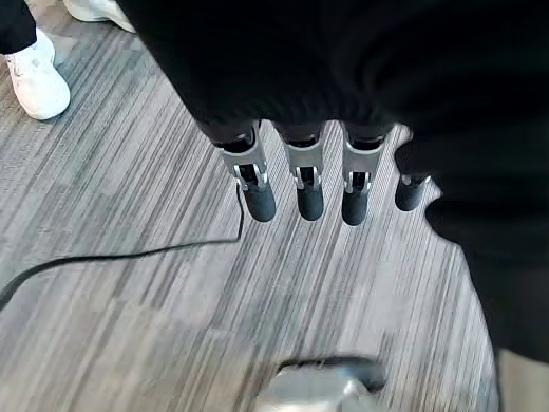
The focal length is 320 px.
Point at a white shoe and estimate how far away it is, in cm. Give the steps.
Location: (39, 81)
Opposite edges: (13, 85), (55, 69)
Size in pixels = sqrt((55 - 13)^2 + (85 - 69)^2) = 45 px
Real size: about 9.6 cm
Depth = focal length * real size / size in pixels = 320 * 9.6 / 45 = 68.3 cm
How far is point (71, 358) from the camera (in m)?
0.606
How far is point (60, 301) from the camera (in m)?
0.631
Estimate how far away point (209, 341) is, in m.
0.621
